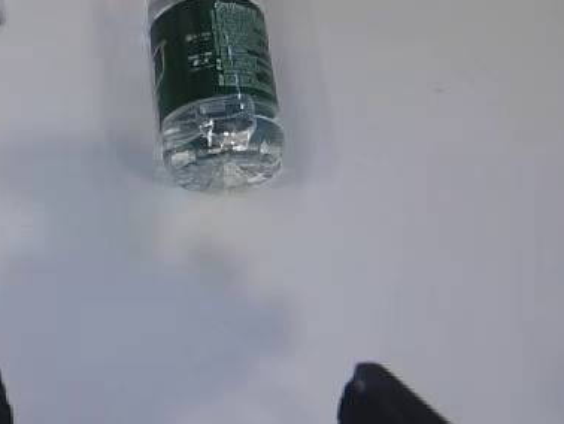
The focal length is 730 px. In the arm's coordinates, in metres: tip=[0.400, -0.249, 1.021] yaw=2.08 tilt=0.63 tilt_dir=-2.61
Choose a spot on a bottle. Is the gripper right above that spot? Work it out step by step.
Bottle: at (209, 45)
Going straight down, the gripper lands at: (170, 386)
Offset right in the image ≈ 0.019 m
Offset up in the image ≈ 0.157 m
Image right, in the arm's axes = (cos(yaw), sin(yaw)) = (cos(2.08), sin(2.08)) = (-0.487, 0.873)
Image up, in the arm's axes = (-sin(yaw), cos(yaw)) = (-0.873, -0.487)
Move = offset right · image right + offset up · image up = 0.019 · (-0.487, 0.873) + 0.157 · (-0.873, -0.487) = (-0.146, -0.060) m
New position = tip + move = (0.400, -0.249) + (-0.146, -0.060) = (0.254, -0.309) m
Distance to move = √((-0.146)² + (-0.060)²) = 0.158 m
Lined up (within 0.02 m)? 0.158 ≥ 0.02, so no
